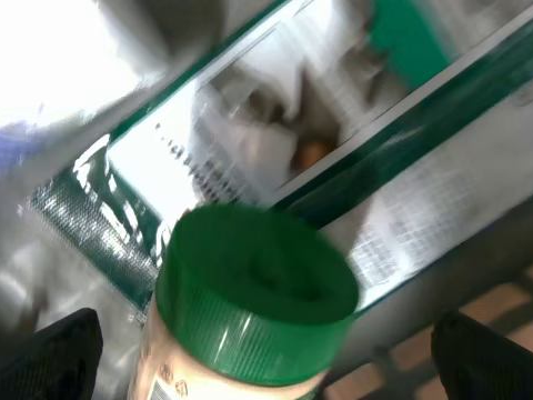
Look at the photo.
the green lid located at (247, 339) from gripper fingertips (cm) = 0.5
